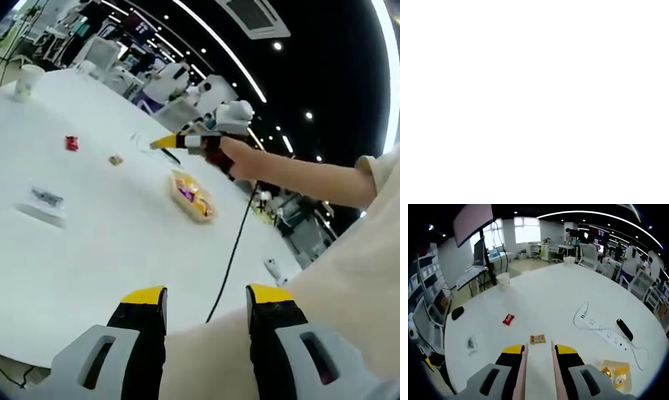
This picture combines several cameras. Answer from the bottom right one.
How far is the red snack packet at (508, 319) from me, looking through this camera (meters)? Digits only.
0.287
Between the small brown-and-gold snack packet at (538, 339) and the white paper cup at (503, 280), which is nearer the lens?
small brown-and-gold snack packet
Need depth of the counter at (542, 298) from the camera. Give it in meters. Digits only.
0.381
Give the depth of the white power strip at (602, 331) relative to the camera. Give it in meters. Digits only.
0.236
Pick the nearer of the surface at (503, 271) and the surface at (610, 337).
surface at (610, 337)
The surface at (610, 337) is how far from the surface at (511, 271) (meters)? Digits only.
3.232
